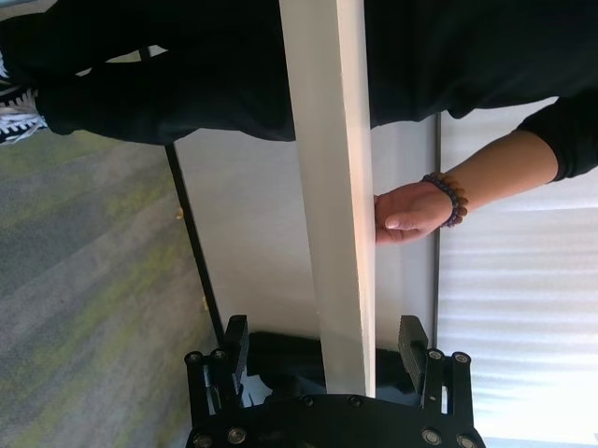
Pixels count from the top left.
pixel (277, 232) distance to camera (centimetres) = 136
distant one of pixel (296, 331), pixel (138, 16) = pixel (296, 331)
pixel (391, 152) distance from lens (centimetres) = 125
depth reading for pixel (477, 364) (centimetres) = 152
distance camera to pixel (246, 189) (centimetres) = 131
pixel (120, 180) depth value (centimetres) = 106
